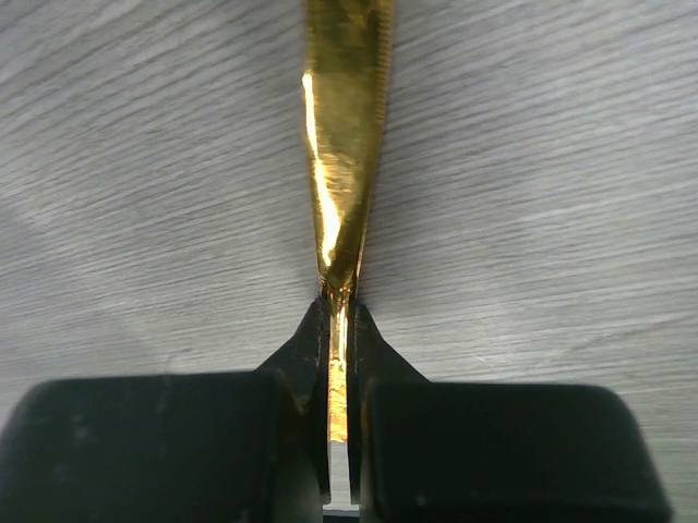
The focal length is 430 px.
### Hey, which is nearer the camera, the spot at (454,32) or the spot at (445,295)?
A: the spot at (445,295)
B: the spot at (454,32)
B

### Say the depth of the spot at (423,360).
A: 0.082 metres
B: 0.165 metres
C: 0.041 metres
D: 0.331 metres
B

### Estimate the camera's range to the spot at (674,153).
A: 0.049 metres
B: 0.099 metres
B

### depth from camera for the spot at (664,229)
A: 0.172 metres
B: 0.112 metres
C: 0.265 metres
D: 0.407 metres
B

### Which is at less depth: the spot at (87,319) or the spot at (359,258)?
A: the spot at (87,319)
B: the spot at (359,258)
B

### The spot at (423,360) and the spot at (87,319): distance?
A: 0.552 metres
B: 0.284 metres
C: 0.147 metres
C

